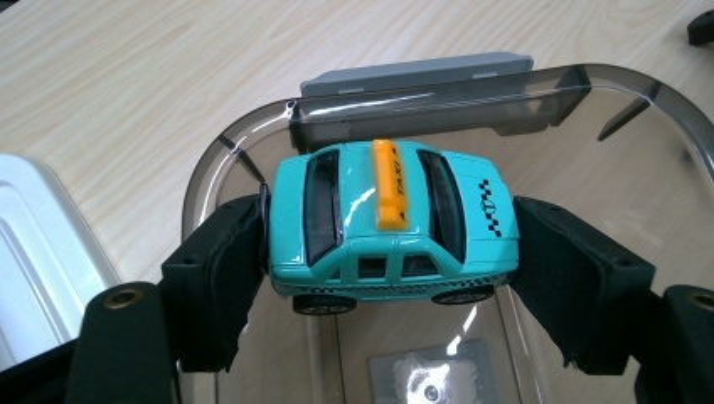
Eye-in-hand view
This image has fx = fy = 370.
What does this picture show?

A gripper's two black jaws hold a turquoise toy taxi over a clear, smoky-tinted plastic container on a light wood-grain surface.

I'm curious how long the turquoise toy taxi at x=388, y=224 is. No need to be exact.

6 cm

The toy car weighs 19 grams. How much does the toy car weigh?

19 grams

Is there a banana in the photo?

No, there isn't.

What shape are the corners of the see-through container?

The container's corners are rounded.

